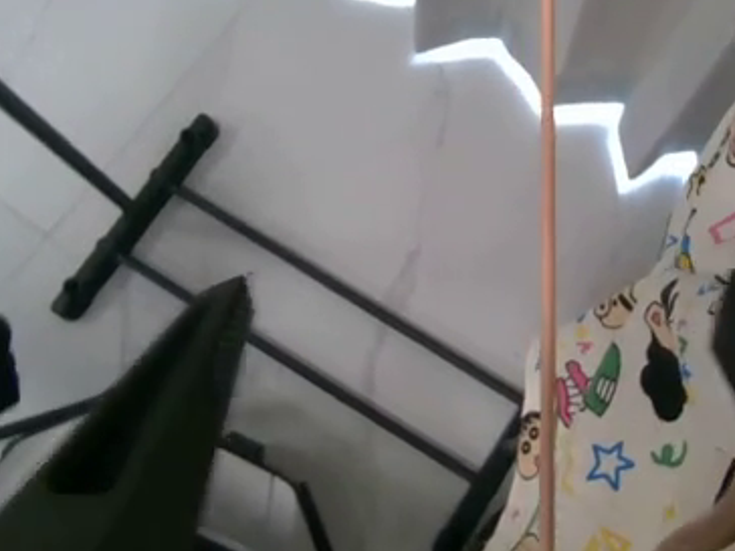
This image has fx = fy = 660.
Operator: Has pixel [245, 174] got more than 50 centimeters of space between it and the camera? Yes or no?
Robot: Yes
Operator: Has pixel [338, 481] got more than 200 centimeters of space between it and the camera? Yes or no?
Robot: No
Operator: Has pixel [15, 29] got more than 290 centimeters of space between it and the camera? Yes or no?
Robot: No
